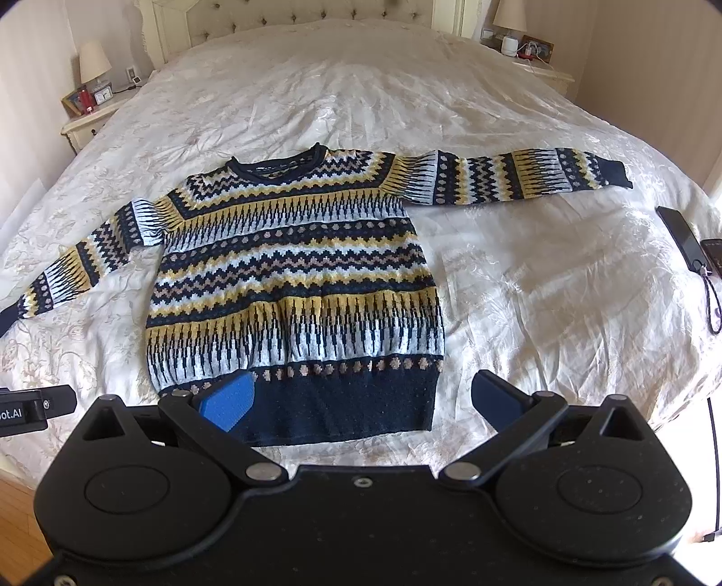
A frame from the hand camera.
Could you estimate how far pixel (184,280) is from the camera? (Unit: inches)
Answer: 17.0
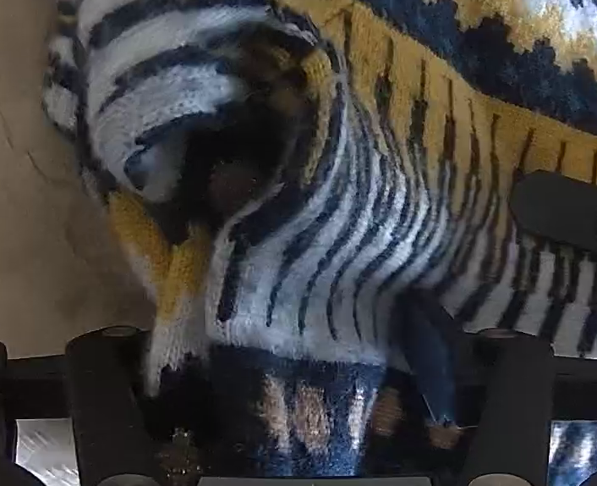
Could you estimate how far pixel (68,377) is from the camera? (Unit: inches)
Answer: 3.5
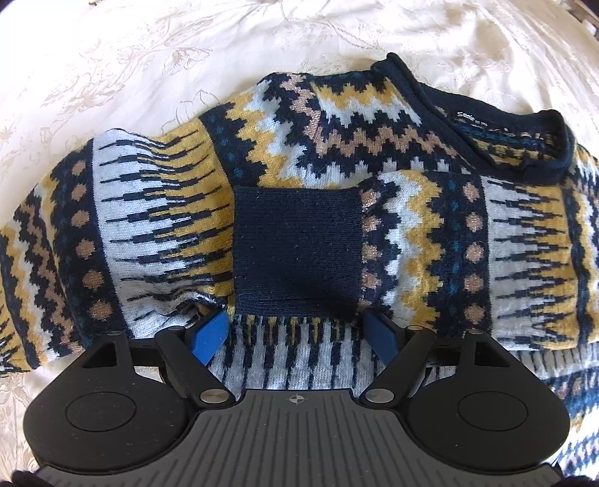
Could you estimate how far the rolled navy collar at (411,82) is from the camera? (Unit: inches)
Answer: 6.1
